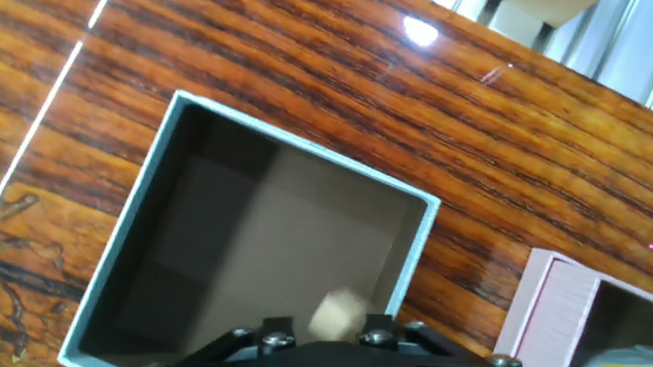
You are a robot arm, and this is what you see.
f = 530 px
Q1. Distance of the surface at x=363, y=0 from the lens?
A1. 34.1 centimetres

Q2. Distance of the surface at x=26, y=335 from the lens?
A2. 34.3 centimetres

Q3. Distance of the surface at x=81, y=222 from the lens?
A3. 34.2 centimetres

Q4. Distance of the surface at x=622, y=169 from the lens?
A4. 34.2 centimetres

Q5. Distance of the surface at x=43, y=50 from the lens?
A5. 34.1 centimetres

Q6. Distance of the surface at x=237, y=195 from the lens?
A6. 33.4 centimetres

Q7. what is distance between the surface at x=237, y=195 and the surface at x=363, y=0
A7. 14.8 centimetres

